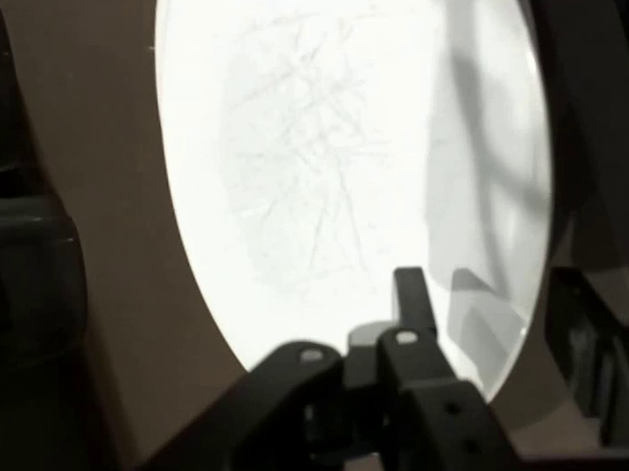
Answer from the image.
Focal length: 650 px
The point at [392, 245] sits 21.3 cm from the camera.
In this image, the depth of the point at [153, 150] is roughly 40.7 cm.
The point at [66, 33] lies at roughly 46.6 cm from the camera.
